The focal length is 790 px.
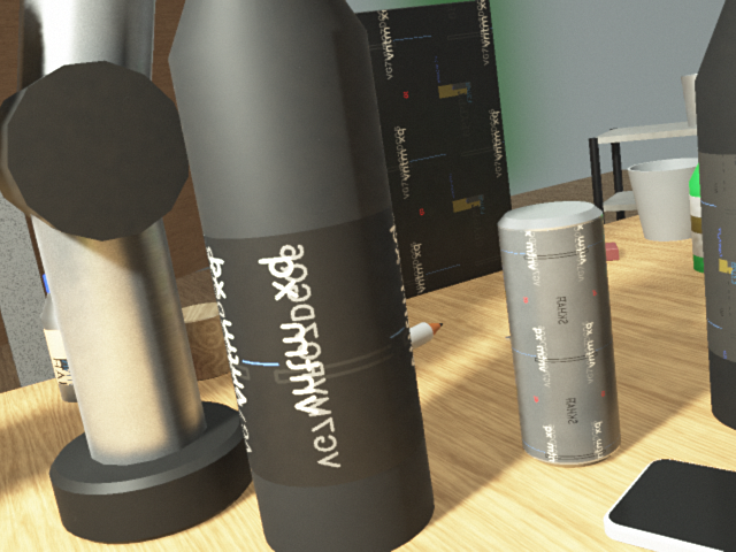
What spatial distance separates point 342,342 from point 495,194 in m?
0.51

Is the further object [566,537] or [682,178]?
[682,178]

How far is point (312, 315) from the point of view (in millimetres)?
333

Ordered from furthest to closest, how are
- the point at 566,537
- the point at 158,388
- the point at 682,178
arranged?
the point at 682,178, the point at 158,388, the point at 566,537

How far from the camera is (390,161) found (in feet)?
2.47

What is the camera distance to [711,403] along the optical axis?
45.0 cm

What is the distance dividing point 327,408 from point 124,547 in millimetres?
147

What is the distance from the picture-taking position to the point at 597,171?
1822mm

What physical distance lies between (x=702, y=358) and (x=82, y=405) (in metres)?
0.39

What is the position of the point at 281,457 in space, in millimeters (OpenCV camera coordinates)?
(-39, 81, 354)

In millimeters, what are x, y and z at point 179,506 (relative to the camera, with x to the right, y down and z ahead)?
(-96, 118, 405)

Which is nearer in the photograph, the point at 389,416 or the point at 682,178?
the point at 389,416

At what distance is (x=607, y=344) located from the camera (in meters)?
0.40

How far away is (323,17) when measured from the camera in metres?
0.32

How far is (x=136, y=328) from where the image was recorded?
0.41 meters

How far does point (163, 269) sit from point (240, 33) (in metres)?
0.15

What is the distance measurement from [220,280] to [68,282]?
9.8 centimetres

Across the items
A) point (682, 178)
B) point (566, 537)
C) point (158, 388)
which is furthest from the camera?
point (682, 178)

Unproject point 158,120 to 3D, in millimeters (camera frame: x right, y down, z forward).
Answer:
(-102, -76, 384)

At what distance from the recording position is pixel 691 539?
326mm

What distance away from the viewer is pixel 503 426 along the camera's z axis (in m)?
0.47

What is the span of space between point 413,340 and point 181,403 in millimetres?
241
